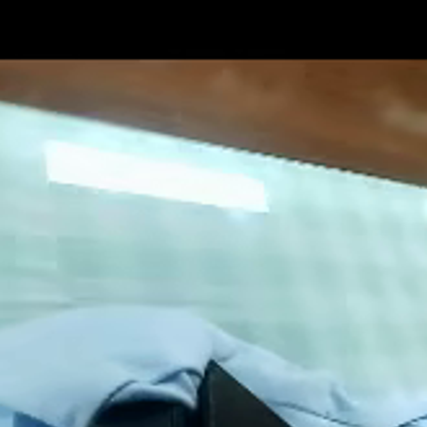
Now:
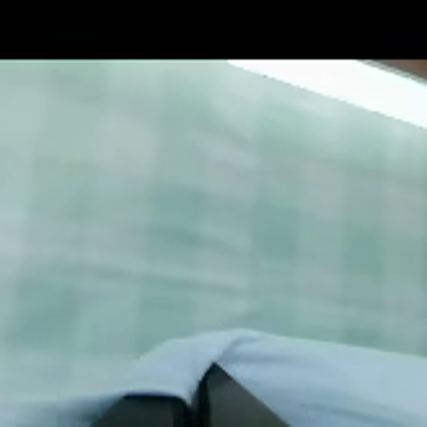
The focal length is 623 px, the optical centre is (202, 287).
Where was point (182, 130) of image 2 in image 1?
out of view
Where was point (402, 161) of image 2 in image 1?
[177, 198]
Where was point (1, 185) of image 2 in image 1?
out of view
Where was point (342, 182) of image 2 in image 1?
[132, 218]
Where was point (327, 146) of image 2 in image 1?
[114, 193]
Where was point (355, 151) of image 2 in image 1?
[138, 194]
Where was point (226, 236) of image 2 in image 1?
[44, 270]
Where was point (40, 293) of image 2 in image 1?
out of view
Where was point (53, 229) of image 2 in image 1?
out of view
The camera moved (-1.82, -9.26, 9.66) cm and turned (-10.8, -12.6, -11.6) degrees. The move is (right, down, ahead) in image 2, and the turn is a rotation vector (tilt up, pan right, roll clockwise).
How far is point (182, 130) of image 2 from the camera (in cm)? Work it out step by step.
In image 1: out of view, so can't triangulate
Estimated depth ≈ 41.2 cm
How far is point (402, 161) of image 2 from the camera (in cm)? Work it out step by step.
In image 1: (177, 198)
Lens distortion: small
Corrected for the turn = (177, 198) rotated by (10.8, 12.6, 11.6) degrees = (349, 82)
Shift in y = 82 − 161 = -79 px
Pixels from centre = 82 − 287 = -205 px
Depth = (focal length × move down − pixels from centre × move ahead) ÷ shift = (623 × (-9.26) − (-205) × 9.66) ÷ (-79) = (-5768.98 − (-1980.3)) ÷ (-79) = -3788.68 ÷ (-79) = 48.0 cm
